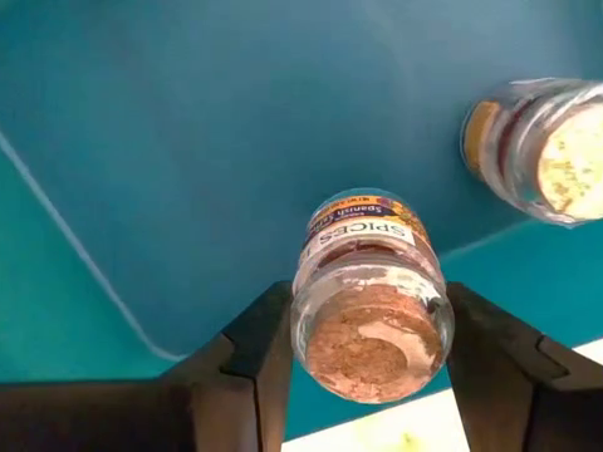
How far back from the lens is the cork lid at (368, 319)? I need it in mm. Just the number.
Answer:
83
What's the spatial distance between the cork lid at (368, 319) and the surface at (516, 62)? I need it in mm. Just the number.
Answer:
122
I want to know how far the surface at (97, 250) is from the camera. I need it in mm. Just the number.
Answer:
195
